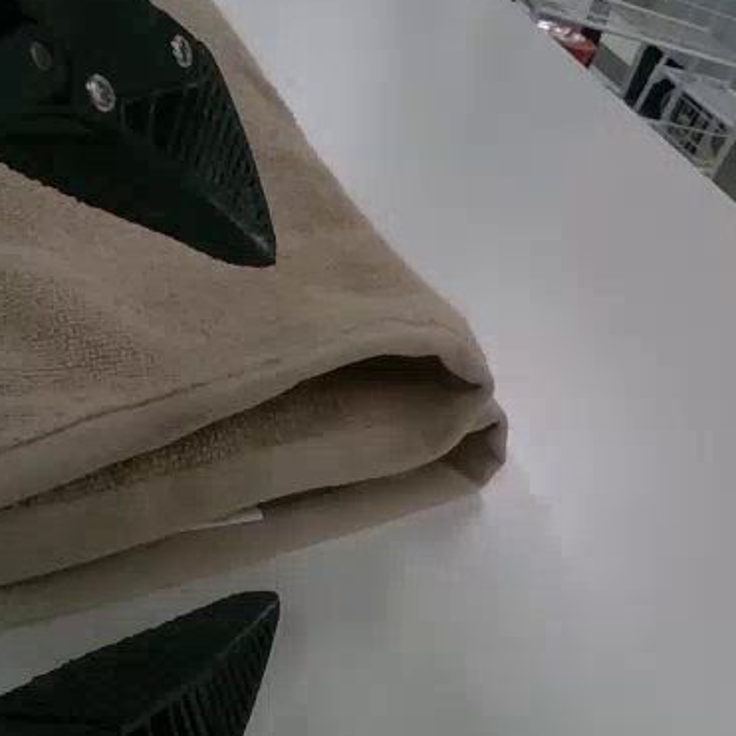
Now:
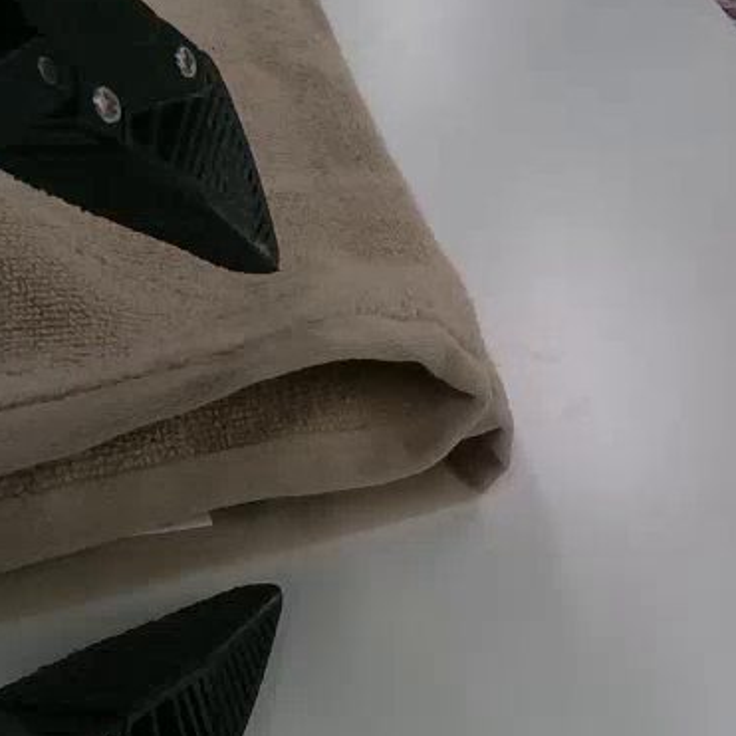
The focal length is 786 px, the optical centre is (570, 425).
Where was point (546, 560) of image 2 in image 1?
[546, 538]
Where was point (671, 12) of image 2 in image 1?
[574, 101]
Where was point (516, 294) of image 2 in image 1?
[483, 332]
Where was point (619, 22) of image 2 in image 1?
[531, 111]
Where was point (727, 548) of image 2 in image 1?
[694, 521]
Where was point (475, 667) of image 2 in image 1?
[502, 624]
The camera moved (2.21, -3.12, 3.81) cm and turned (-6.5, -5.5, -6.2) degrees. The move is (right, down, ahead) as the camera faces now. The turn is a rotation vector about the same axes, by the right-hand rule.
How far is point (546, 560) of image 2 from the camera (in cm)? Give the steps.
Match in image 1: (546, 538)
Lens distortion: small
With the camera's turn undone = (546, 538) rotated by (6.5, 5.5, 6.2) degrees = (614, 449)
Parallax in y = 449 - 560 = -111 px
Pixels from centre = 449 - 425 = 24 px
Depth = (focal length * move down - pixels from centre * move ahead) / parallax = (786 * (-3.12) - 24 * 3.81) / (-111) = (-2452.32 - 91.44) / (-111) = -2543.76 / (-111) = 22.9 cm
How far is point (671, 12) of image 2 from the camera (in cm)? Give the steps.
Match in image 1: (574, 101)
Lens distortion: small
With the camera's turn undone = (574, 101) rotated by (6.5, 5.5, 6.2) degrees = (694, -5)
Parallax in x = 694 - 671 = 23 px
Pixels from centre = 694 - 570 = 124 px
Depth = (focal length * move right - pixels from centre * move ahead) / parallax = (786 * 2.21 - 124 * 3.81) / 23 = (1737.06 - 472.44) / 23 = 1264.62 / 23 = 55.0 cm
